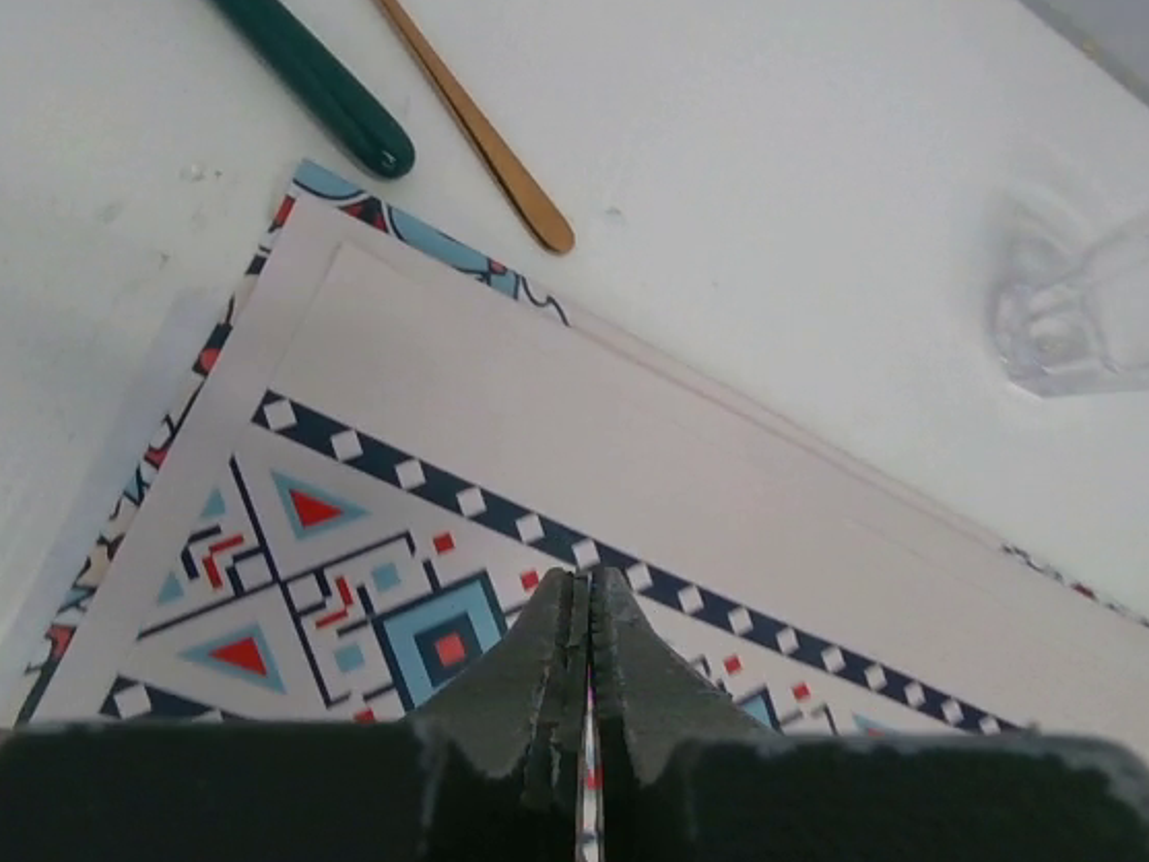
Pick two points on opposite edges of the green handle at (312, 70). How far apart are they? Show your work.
True size ≈ 1.4 cm
Opposite edges: (292, 90), (329, 54)
Size in the image = √((329 − 292)² + (90 − 54)²) = 52 px
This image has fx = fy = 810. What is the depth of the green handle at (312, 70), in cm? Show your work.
Distance from the camera = focal length × true size ÷ size in the image = 810 × 1.4 ÷ 52 = 21.8 cm
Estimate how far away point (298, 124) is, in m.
0.22
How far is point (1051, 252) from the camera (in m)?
0.32
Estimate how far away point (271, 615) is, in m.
0.20
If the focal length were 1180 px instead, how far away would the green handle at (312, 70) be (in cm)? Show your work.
Distance from the camera = focal length × true size ÷ size in the image = 1180 × 1.4 ÷ 52 = 31.8 cm
